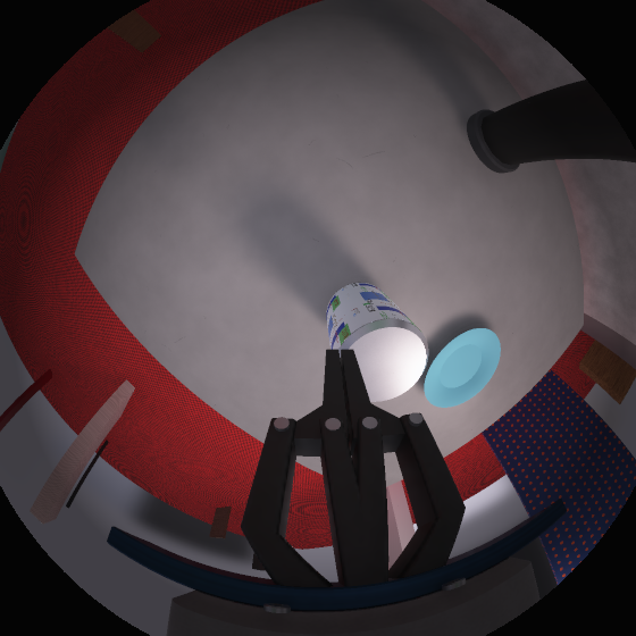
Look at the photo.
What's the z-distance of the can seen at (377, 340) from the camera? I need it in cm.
about 14.4 centimetres
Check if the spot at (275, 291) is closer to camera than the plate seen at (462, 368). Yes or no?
yes
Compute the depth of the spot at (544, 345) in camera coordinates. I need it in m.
about 0.289 metres
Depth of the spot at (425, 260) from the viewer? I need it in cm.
about 23.1 centimetres
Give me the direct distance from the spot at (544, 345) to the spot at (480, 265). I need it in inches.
about 11.4 inches
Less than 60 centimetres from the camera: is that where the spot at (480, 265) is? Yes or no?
yes
